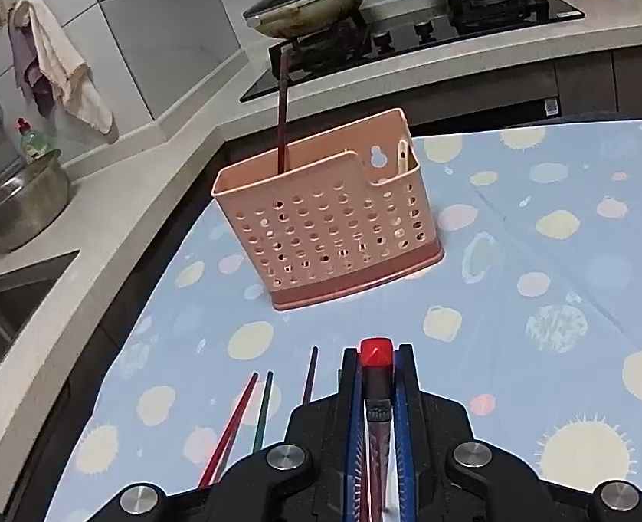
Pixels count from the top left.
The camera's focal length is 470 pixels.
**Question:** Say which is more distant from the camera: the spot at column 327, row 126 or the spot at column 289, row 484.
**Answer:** spot at column 327, row 126

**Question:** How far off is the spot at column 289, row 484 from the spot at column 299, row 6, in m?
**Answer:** 1.047

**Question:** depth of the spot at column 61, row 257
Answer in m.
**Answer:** 0.720

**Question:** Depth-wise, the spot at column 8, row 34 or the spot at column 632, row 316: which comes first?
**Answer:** spot at column 632, row 316

